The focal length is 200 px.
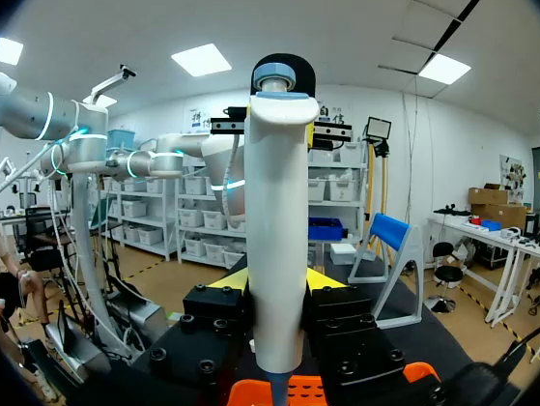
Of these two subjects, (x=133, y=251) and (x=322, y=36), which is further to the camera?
(x=133, y=251)

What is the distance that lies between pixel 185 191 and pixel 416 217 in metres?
3.387

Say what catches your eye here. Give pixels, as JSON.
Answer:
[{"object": "white plastic pipette", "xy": [274, 210]}, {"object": "orange plastic basket", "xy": [303, 403]}]

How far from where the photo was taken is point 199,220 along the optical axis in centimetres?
255.8

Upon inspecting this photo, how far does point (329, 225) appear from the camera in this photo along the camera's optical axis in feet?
7.789

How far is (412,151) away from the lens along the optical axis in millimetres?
2352

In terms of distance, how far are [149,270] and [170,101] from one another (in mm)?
2852

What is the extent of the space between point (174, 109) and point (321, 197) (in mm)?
2900

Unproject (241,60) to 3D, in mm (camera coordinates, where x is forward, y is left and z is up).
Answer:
(2053, 366, 1746)

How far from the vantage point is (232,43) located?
5.582 feet

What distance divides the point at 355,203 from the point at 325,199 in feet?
1.104

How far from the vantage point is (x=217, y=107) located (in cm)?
288.7

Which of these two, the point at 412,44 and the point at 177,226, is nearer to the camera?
the point at 412,44

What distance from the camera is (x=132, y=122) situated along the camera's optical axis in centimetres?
329.8

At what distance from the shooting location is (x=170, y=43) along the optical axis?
1533mm

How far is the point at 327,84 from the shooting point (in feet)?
8.309

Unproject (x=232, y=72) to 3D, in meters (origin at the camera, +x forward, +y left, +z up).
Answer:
(2.350, 0.536, 1.766)

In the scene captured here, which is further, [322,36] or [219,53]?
[219,53]
